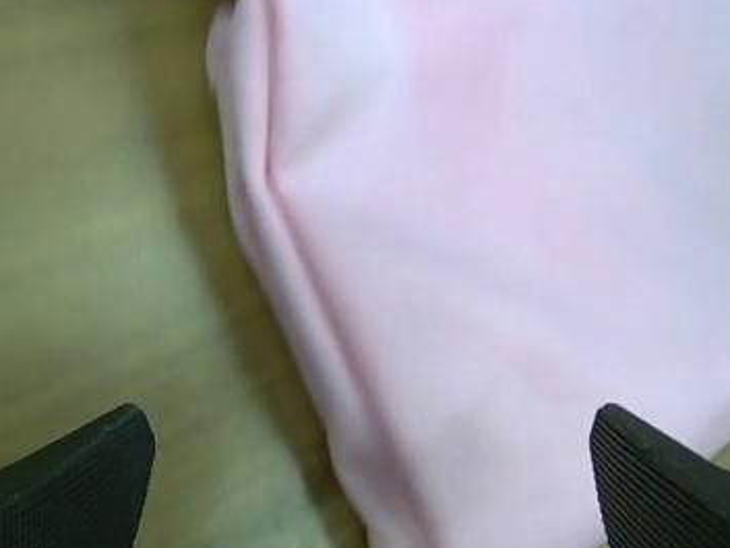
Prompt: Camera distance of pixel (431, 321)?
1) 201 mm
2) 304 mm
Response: 1

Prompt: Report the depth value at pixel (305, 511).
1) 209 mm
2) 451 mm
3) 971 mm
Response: 1

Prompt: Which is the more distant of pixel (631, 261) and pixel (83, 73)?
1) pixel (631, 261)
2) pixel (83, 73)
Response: 1

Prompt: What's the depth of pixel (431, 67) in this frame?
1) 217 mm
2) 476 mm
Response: 1

